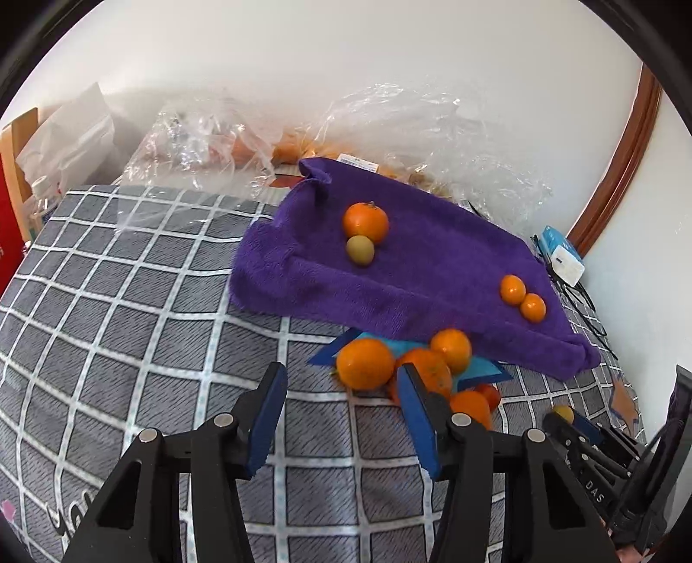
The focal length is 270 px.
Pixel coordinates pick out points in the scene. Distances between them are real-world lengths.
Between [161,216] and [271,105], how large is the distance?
286 mm

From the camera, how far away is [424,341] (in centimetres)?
18.7

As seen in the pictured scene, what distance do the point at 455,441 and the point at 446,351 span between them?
10.1cm

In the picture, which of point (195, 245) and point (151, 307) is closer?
point (151, 307)

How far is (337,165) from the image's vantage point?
0.946 feet

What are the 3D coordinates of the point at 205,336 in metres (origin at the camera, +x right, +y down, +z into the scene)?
(-0.080, 0.021, 0.141)

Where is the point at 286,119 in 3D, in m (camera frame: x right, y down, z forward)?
(-0.090, -0.293, 0.352)

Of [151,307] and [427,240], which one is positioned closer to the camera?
[151,307]

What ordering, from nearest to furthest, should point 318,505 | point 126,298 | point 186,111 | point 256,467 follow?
point 256,467 → point 318,505 → point 126,298 → point 186,111

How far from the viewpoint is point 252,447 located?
0.067 meters

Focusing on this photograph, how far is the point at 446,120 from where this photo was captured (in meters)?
0.336

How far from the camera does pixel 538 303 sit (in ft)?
0.781

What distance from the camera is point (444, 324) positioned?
0.579 feet

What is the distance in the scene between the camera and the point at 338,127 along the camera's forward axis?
32.7 centimetres

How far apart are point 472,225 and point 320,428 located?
0.326 m

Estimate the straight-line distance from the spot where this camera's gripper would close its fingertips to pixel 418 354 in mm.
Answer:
50

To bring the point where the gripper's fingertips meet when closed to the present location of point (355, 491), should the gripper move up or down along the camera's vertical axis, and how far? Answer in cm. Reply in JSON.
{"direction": "down", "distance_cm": 6.2}

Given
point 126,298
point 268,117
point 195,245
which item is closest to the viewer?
point 126,298

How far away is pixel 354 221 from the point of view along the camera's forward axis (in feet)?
0.731

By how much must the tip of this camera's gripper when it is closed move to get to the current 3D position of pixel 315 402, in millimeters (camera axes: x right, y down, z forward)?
(-14, 22, 10)

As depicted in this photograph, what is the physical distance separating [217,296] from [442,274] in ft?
0.672

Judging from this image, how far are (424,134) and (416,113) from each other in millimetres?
38

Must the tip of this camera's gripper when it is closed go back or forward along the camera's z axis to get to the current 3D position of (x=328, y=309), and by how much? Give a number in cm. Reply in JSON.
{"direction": "forward", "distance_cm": 4.1}

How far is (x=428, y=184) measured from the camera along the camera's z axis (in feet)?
1.165

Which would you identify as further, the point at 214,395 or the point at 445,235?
the point at 445,235

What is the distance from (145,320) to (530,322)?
1.181 ft

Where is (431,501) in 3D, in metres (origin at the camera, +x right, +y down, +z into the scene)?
(0.051, 0.114, 0.113)
